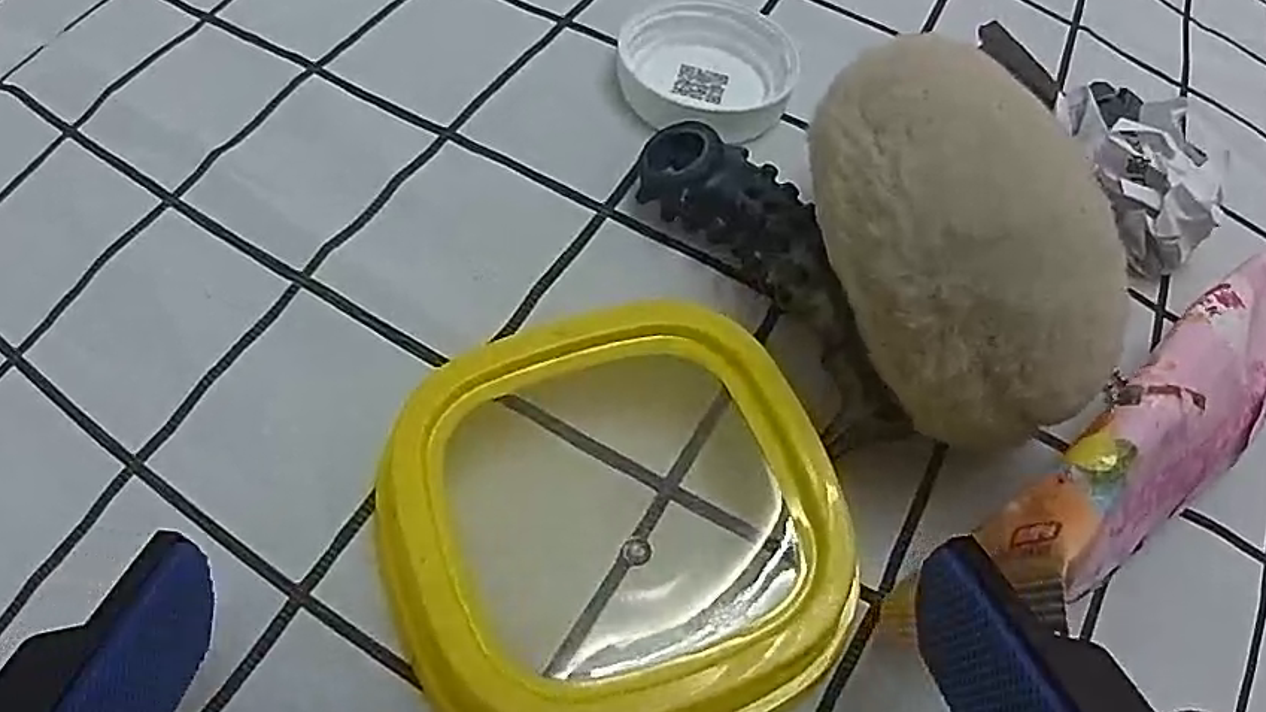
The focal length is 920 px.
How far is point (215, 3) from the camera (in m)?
0.221
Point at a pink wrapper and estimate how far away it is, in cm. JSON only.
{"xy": [1163, 441], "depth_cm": 11.5}
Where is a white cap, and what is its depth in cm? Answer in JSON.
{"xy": [703, 61], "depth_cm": 20.7}
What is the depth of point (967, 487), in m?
0.148
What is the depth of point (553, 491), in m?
0.146
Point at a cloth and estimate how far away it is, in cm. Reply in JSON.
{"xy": [118, 39], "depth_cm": 21.2}
